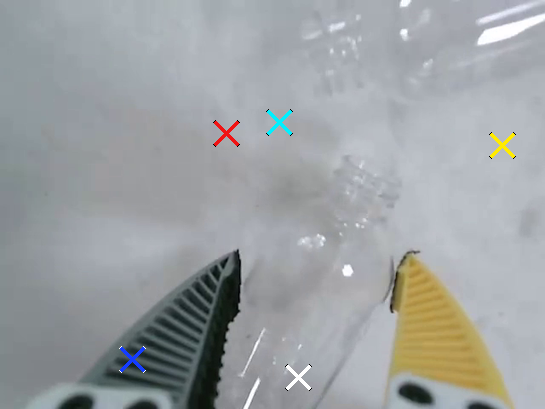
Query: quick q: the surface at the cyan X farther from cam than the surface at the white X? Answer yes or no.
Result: no
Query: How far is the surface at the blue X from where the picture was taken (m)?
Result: 0.083
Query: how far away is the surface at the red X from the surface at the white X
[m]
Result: 0.108
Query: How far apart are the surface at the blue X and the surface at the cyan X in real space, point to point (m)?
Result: 0.081
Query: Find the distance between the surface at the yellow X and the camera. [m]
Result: 0.127
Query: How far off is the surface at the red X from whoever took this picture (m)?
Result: 0.127
